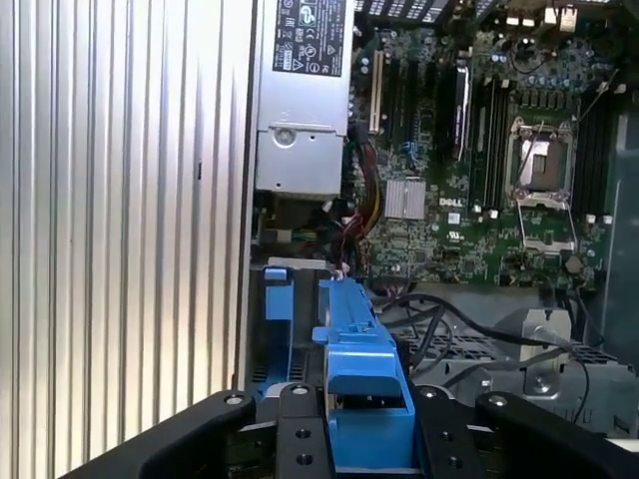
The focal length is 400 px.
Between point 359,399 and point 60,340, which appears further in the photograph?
point 60,340

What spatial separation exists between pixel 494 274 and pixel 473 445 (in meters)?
0.409

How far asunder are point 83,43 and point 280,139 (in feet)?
1.022

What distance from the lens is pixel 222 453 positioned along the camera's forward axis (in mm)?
101

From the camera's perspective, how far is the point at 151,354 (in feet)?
1.500

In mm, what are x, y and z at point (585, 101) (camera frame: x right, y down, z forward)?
(306, -165, 449)

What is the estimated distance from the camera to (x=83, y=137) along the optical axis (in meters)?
0.446

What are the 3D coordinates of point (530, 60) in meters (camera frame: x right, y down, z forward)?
(0.239, -0.209, 0.443)

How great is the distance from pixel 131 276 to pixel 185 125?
0.610ft

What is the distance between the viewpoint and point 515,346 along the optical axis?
1.268 feet

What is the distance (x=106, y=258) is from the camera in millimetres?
457

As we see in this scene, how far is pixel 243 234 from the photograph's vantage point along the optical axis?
29.2 cm

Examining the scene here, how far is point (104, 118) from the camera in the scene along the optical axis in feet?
1.459

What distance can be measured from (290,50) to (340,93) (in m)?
0.048

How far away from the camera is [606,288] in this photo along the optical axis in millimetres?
458

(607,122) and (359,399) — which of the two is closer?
(359,399)

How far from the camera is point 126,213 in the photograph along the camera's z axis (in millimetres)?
457

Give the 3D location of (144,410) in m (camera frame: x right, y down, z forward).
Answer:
(-0.204, 0.193, 0.458)

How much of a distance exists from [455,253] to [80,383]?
45.6 centimetres

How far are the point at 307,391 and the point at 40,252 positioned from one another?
0.474 m
